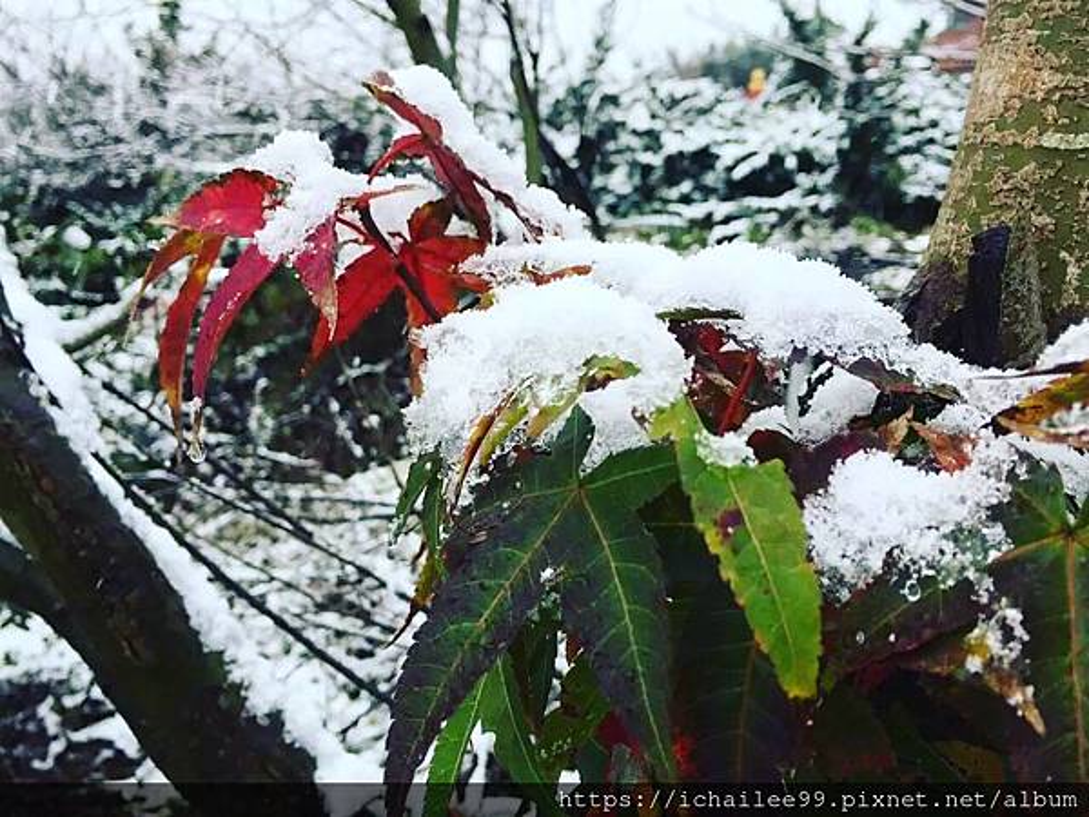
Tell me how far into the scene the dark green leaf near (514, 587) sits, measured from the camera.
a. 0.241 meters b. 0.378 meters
b
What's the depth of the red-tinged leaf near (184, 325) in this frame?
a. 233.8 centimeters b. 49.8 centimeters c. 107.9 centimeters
b
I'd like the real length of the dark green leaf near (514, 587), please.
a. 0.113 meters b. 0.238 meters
a
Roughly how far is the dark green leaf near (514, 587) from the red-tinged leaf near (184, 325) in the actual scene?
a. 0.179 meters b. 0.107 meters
a
